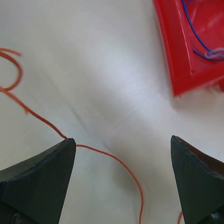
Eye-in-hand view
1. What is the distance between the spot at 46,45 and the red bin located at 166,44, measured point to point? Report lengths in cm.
roughly 14.4 centimeters
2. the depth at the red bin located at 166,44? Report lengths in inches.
Close to 7.5 inches.
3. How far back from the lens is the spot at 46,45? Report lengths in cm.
It's roughly 24.7 centimeters from the lens.
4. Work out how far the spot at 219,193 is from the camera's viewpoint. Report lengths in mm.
65 millimeters, roughly.
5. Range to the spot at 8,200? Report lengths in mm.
Roughly 70 millimeters.
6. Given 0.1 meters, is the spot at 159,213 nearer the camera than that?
no
